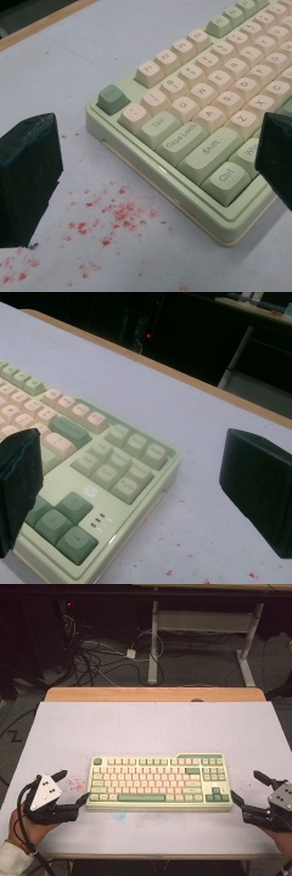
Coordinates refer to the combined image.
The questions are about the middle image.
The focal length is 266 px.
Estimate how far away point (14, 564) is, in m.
0.168
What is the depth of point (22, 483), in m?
0.081
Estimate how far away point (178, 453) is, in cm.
24.5
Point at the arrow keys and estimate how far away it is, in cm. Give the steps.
Location: (62, 526)
Edges: (42, 516), (62, 534)
Size in the image = √((62 − 42)² + (534 − 516)²) = 27 px
True size ≈ 1.7 cm
Distance = focal length × true size / size in the image = 266 × 1.7 / 27 = 16.7 cm
